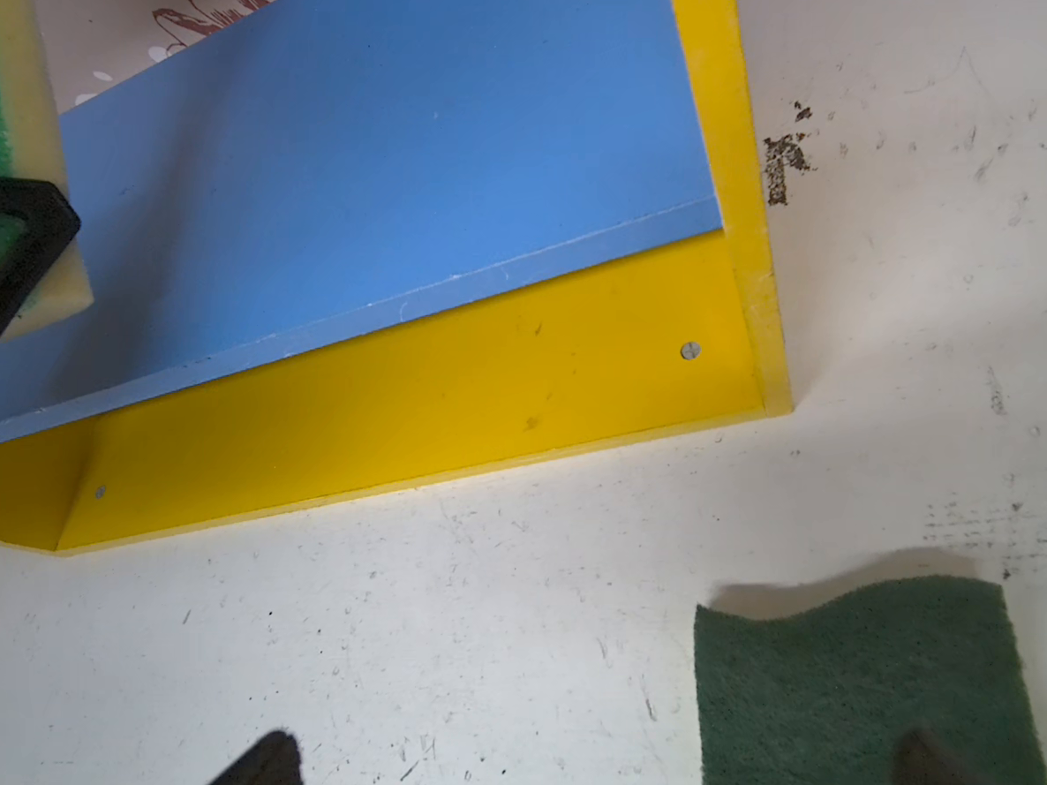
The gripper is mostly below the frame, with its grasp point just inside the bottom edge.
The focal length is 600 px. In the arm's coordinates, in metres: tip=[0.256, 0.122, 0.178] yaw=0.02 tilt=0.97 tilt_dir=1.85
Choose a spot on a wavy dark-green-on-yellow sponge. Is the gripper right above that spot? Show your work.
Wavy dark-green-on-yellow sponge: pixel (814, 683)
Spot straight below the gripper: (731, 740)
Offset right in the image ≈ 0.031 m
Offset up in the image ≈ 0.016 m
Image right, in the arm's axes = (cos(yaw), sin(yaw)) = (cos(0.02), sin(0.02)) = (1.000, 0.020)
Image up, in the arm's axes = (-sin(yaw), cos(yaw)) = (-0.020, 1.000)
Move = offset right * image right + offset up * image up = 0.031 * (1.000, 0.020) + 0.016 * (-0.020, 1.000) = (0.031, 0.017) m
Target = tip + move = (0.256, 0.122) + (0.031, 0.017) = (0.287, 0.139) m
Distance to move = sqrt(0.031^2 + 0.017^2) = 0.035 m
Lined up (within 0.02 m)? 0.035 >= 0.02, so no
